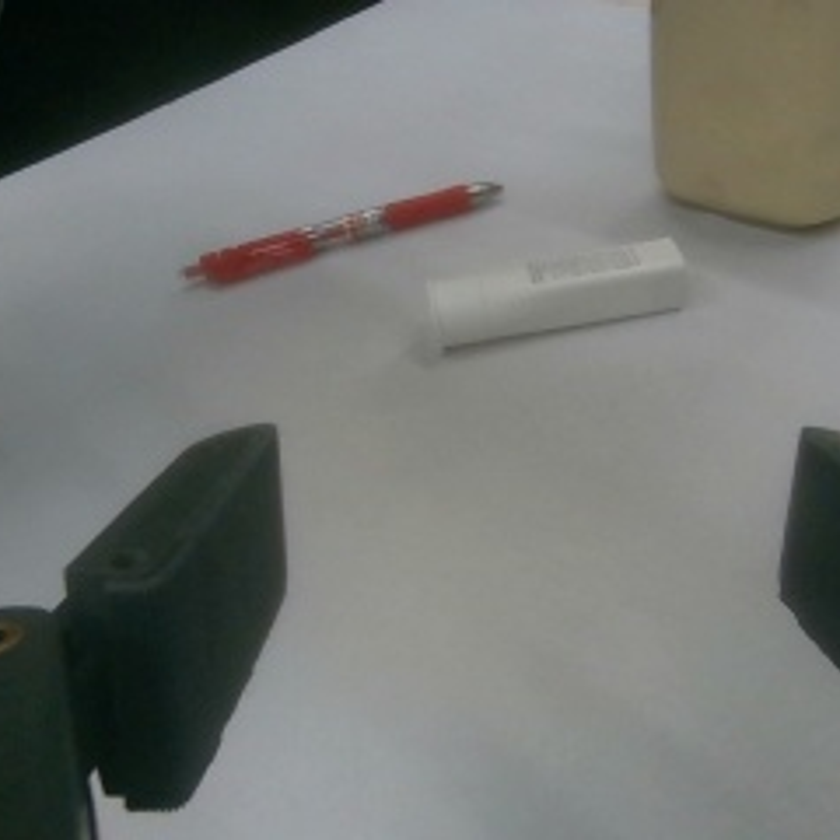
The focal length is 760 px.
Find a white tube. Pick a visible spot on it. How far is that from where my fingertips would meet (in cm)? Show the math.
Where the fingertips would meet: pixel (524, 464), depth: about 11.2 cm
White tube: pixel (621, 281), depth: about 25.9 cm
Forward = object depth - fingertip depth = 25.9 - 11.2 = 14.7 cm
Right of the fingertips: about 4.5 cm
Down from the fingertips: about -5.4 cm
Straight-line distance = sqrt(forward^2 + right^2 + down^2) = sqrt(14.7^2 + 4.5^2 + (-5.4)^2) = 16.3 cm
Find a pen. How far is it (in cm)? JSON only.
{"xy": [225, 267], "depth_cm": 33.4}
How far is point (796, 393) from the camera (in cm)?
23.3
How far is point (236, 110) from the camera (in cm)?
48.4
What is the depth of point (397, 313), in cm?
29.9
